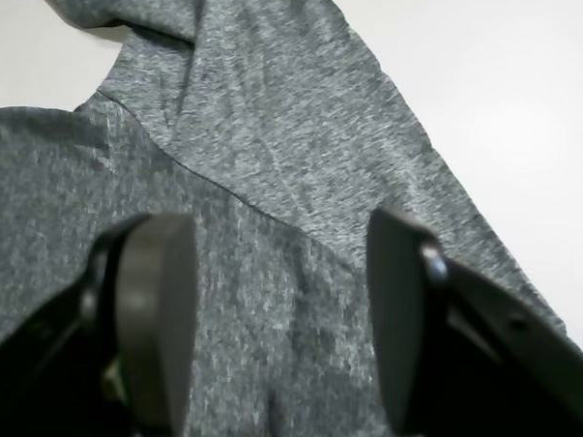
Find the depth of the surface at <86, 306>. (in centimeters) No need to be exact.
The depth is 8 cm.
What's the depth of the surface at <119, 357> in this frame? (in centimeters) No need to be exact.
That's 8 cm.
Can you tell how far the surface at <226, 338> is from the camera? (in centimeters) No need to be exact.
Estimated at 27 cm.
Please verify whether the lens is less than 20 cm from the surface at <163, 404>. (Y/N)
Y
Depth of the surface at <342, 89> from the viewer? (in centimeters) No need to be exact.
It's roughly 32 cm from the lens.
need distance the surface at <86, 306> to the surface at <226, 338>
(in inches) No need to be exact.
8 in or so.
